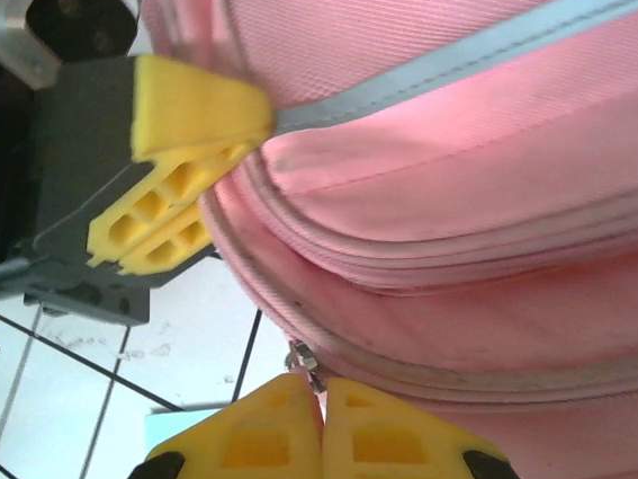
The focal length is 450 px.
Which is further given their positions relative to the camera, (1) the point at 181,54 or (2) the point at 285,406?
(1) the point at 181,54

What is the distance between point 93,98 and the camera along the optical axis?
0.121 meters

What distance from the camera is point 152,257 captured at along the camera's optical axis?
14.1 centimetres

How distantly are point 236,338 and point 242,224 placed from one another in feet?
0.525

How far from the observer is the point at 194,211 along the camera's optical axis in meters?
0.133

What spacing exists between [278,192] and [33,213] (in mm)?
66

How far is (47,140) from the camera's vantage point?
121 mm

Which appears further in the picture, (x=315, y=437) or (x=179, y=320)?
(x=179, y=320)

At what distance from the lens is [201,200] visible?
0.419 feet

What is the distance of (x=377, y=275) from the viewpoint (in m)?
0.127

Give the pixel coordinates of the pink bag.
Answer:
[458,134]

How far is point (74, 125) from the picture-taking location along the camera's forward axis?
0.391ft

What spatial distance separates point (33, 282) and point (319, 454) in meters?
0.103

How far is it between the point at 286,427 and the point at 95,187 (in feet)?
0.250

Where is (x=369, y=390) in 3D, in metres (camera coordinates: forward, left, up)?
(0.084, -0.010, -0.028)

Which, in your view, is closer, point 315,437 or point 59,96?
point 315,437

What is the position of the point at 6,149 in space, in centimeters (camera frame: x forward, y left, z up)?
(12.9, 9.3, 2.7)

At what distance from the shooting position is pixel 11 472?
0.326 metres
